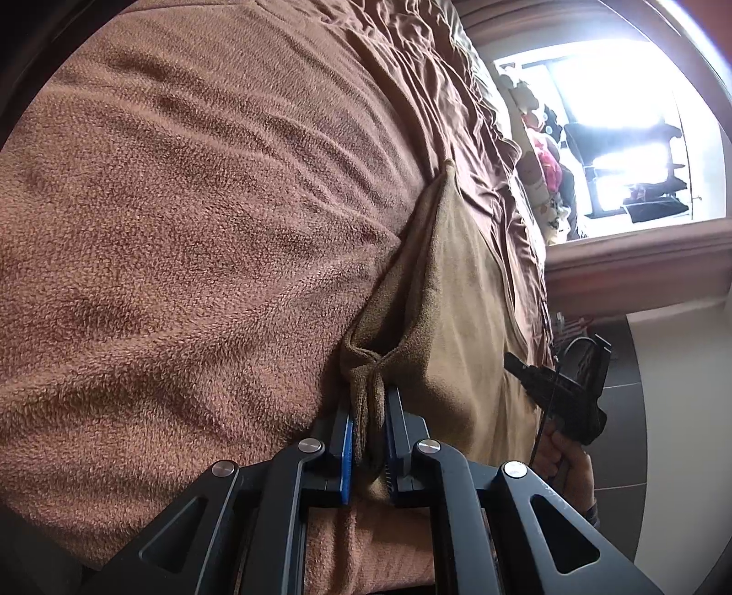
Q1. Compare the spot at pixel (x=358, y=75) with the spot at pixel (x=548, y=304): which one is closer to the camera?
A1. The spot at pixel (x=358, y=75).

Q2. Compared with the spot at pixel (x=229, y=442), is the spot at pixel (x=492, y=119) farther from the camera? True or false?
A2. True.

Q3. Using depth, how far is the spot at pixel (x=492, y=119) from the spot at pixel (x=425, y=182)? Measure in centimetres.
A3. 74.0 centimetres.

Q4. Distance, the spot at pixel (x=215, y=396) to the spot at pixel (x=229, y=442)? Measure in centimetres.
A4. 1.6 centimetres.

